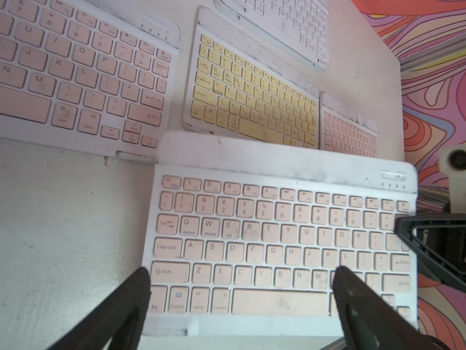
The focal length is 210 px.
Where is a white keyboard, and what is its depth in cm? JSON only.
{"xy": [257, 222], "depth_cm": 17.3}
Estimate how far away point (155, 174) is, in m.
0.162
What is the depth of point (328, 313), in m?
0.176
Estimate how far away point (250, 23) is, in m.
0.296
